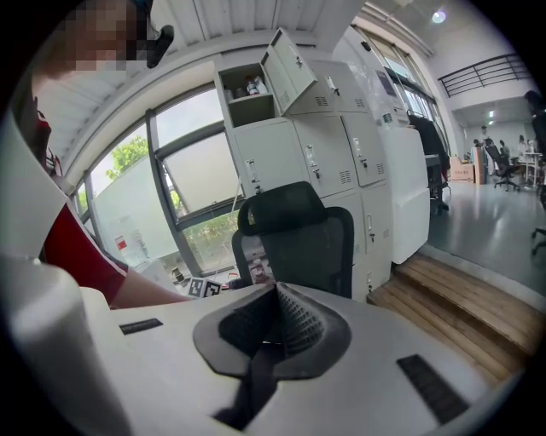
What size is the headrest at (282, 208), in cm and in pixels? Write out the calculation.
True span ≈ 33.1 cm
Edges: (238, 219), (319, 200)
Span in the image = √((319 - 238)² + (219 - 200)²) = 83 px
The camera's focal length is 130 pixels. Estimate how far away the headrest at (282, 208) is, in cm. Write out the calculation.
Depth = focal length × true span / span in the image = 130 × 33.1 / 83 = 51.8 cm
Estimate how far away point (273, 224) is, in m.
0.524
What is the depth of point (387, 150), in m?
0.632
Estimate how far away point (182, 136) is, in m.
1.057
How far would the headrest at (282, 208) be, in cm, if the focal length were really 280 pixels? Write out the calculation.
Depth = focal length × true span / span in the image = 280 × 33.1 / 83 = 111.7 cm
